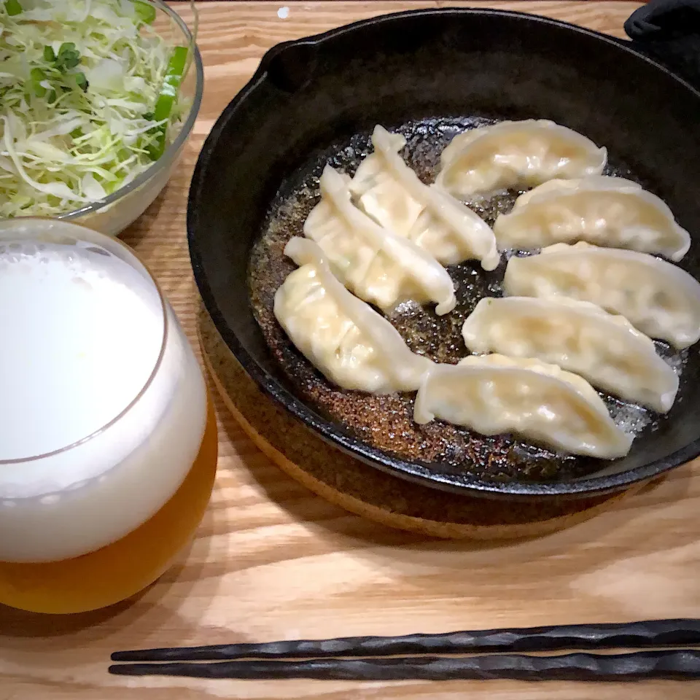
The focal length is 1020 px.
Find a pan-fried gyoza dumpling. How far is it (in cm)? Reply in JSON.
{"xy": [520, 405], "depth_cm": 39.4}
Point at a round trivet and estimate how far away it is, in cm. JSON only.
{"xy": [370, 480], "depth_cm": 36.5}
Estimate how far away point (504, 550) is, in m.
0.367
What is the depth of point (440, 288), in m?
0.418
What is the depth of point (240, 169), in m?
0.425
